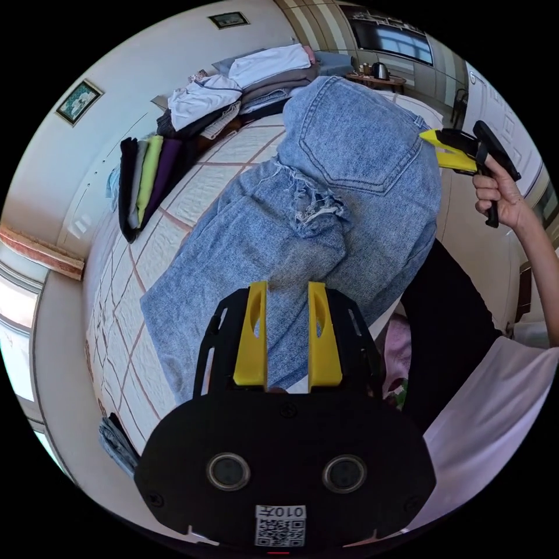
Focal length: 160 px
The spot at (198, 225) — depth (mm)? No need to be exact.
About 257mm.

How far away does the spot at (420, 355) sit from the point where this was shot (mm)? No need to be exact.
About 238mm.

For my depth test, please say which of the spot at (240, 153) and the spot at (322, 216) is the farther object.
The spot at (240, 153).

